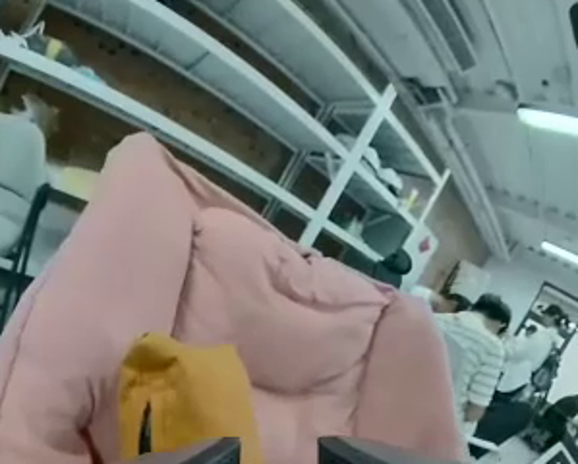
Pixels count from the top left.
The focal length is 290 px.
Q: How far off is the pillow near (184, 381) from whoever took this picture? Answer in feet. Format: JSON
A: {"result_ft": 0.6}
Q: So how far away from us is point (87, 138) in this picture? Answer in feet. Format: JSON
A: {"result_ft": 5.0}
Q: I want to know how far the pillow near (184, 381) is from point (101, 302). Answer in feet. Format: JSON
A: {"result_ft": 0.3}
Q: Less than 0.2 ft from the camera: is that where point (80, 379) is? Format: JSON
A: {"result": false}
